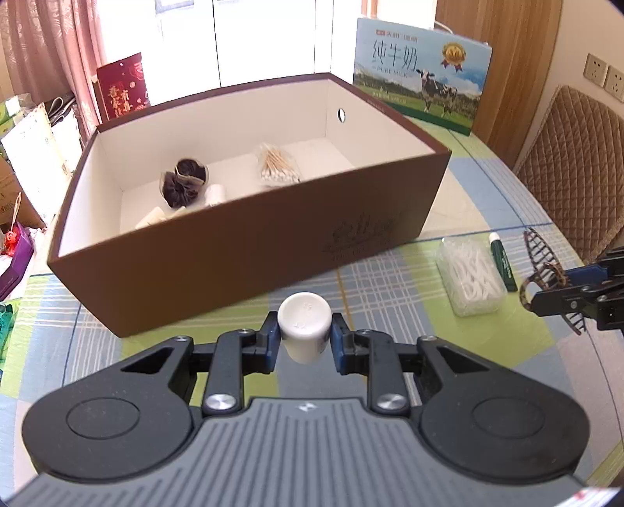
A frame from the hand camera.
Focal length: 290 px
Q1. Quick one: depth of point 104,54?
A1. approximately 91.1 cm

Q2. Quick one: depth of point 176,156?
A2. approximately 37.6 cm

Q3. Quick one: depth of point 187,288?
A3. approximately 22.0 cm

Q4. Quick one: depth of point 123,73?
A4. approximately 40.2 cm

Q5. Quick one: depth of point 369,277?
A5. approximately 29.1 cm

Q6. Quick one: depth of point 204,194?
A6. approximately 36.6 cm

